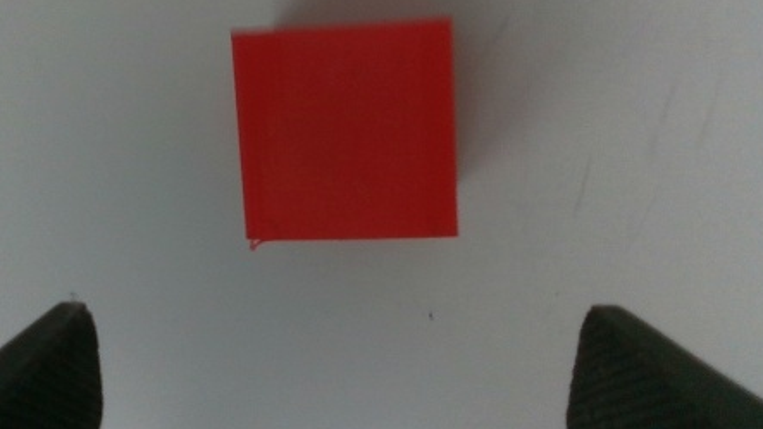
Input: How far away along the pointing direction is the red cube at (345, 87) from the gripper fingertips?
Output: ~2.7 inches
